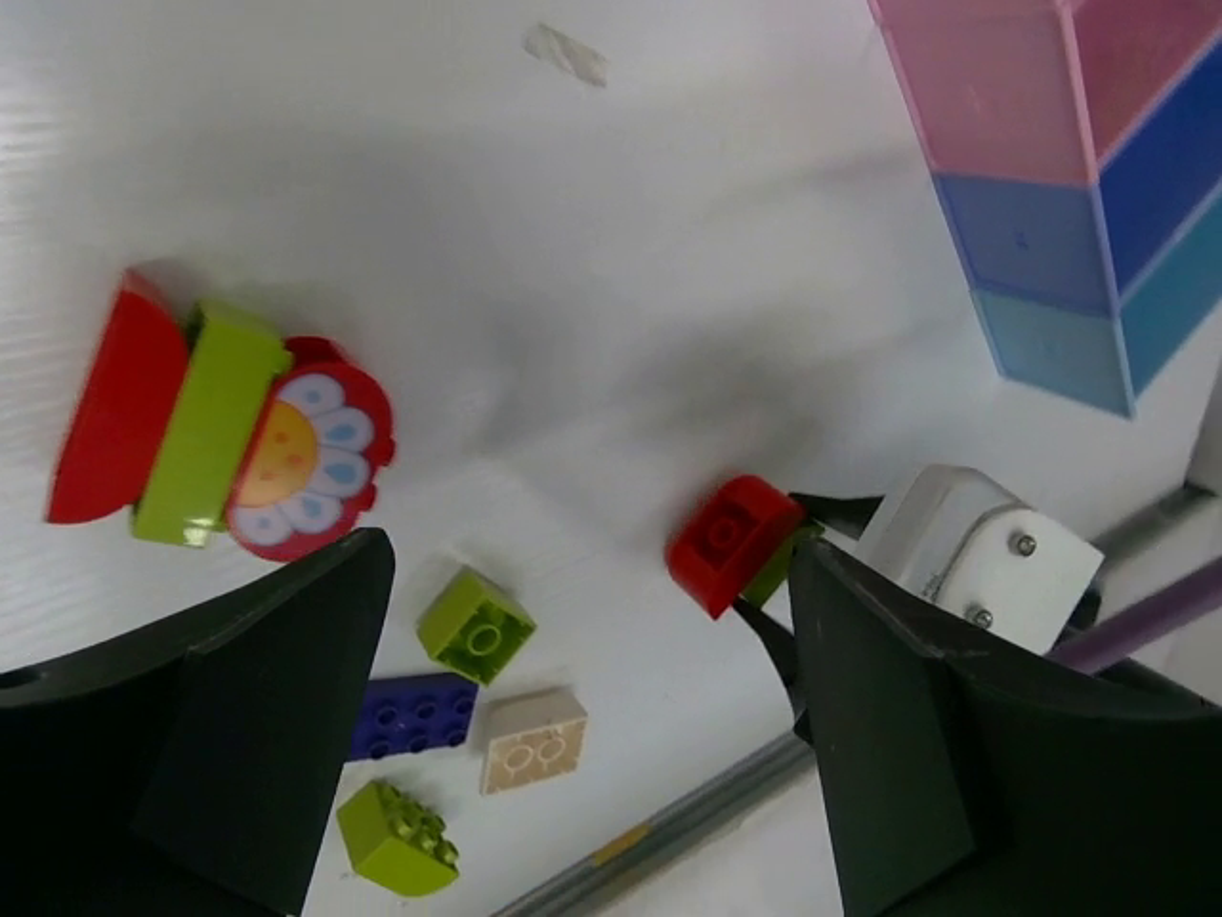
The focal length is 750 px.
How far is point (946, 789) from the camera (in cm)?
7.5
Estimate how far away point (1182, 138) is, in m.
0.354
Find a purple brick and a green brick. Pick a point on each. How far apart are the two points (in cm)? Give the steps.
Purple brick: at (411, 717), depth ≈ 29.6 cm
Green brick: at (476, 621), depth ≈ 28.4 cm
Difference in the image plane ≈ 4.9 cm
Depth difference = 29.6 − 28.4 = 1.2 cm
Distance = √(difference in the image plane² + depth difference²) = √(4.9² + 1.2²) = 5.0 cm
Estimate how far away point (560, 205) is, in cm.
25.7
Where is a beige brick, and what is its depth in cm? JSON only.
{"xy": [531, 740], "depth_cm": 32.2}
